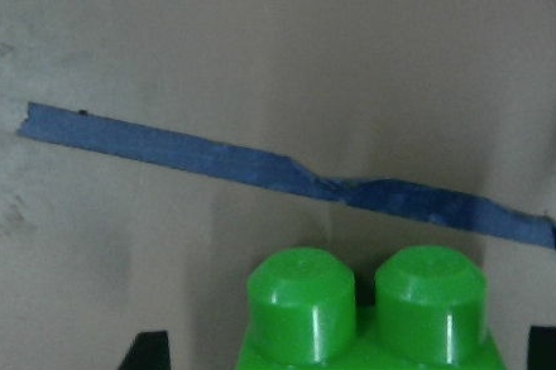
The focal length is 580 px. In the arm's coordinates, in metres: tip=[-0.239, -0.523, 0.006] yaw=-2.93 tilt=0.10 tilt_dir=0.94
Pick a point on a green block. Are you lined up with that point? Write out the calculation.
Green block: at (407, 365)
Spot straight below the gripper: (346, 346)
Offset right in the image ~ 0.014 m
Offset up in the image ~ 0.009 m (measured in the arm's xy plane; from this camera angle, the point appears below the landing spot)
Image right, in the arm's axes = (cos(yaw), sin(yaw)) = (cos(-2.93), sin(-2.93)) = (-0.978, -0.210)
Image up, in the arm's axes = (-sin(yaw), cos(yaw)) = (0.210, -0.978)
Move = offset right * image right + offset up * image up = 0.014 * (-0.978, -0.210) + 0.009 * (0.210, -0.978) = (-0.012, -0.012) m
Target = tip + move = (-0.239, -0.523) + (-0.012, -0.012) = (-0.251, -0.535) m
Length of the move = sqrt((-0.012)**2 + (-0.012)**2) = 0.017 m
Lined up (within 0.02 m)? 0.017 < 0.02, so yes
